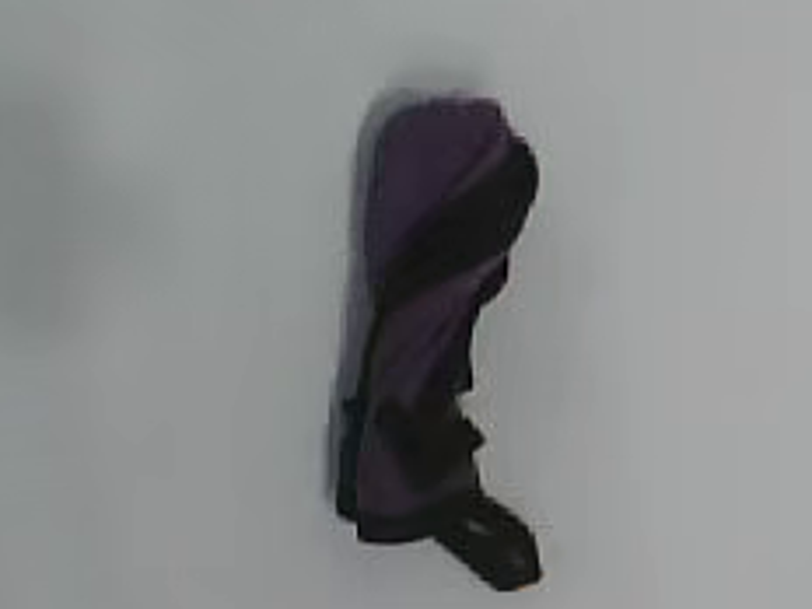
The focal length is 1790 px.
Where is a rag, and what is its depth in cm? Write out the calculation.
Pixel: (421, 334)
Edge pixels: (430, 92), (434, 543)
Span in pixels = sqrt((434 - 430)**2 + (543 - 92)**2) = 451 px
Actual span ~ 12.7 cm
Depth = focal length * actual span / span in pixels = 1790 * 12.7 / 451 = 50.4 cm
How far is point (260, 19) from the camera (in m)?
0.53
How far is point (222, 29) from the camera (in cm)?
53.2
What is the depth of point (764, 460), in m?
0.48
